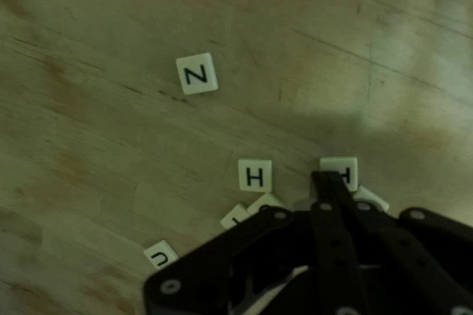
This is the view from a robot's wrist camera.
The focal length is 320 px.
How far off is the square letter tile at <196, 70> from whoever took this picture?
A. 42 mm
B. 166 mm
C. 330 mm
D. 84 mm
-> B
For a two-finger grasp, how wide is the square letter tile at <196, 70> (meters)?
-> 0.020 m
